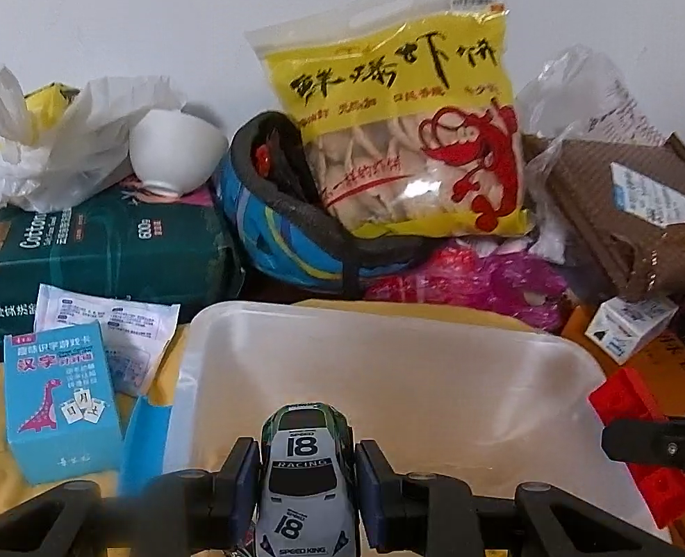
Distance from camera: which is greater, the open white plastic bin @ column 550, row 354 or the toy race car @ column 306, row 495?
Answer:
the open white plastic bin
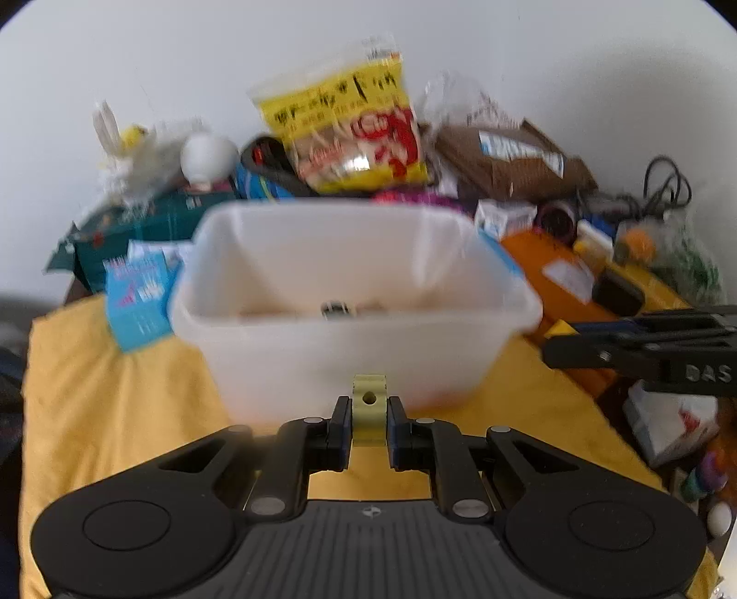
Distance from camera: which is greater, the white bin @ column 355, row 295 or the yellow cloth @ column 115, row 415?
Answer:
the white bin
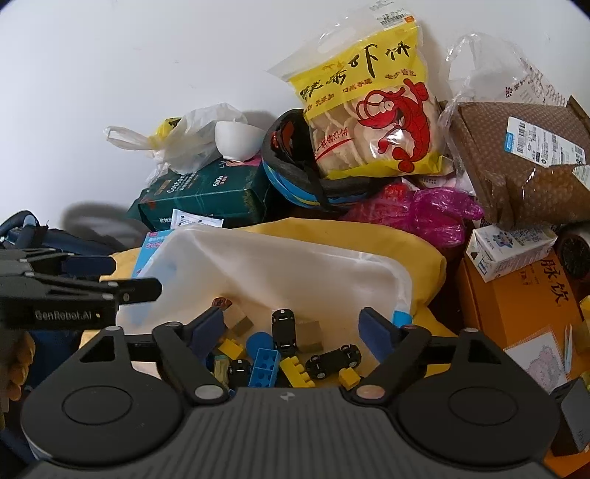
Distance from camera: which is greater, the point at column 289, row 140 or the white bin @ column 280, row 258?
Answer:
the point at column 289, row 140
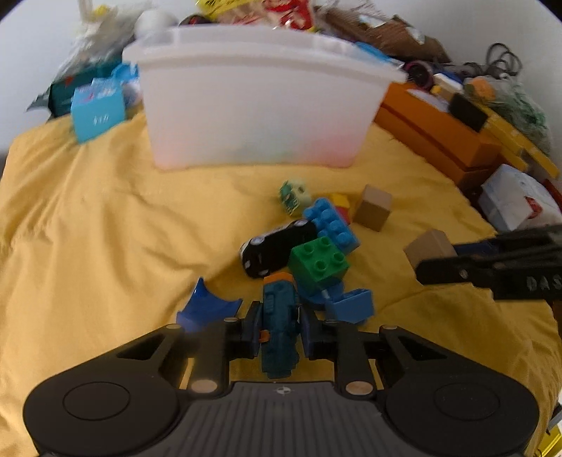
Distance from camera: which is greater, the point at column 215, row 283 or the blue carton @ column 98, row 109?
Answer:
the blue carton @ column 98, row 109
